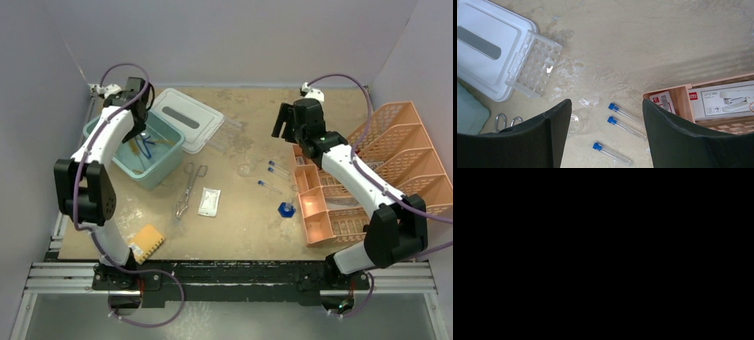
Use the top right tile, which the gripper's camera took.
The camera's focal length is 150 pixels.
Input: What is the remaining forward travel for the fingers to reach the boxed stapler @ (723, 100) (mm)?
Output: 52 mm
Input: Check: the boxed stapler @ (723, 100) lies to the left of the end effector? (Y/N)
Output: N
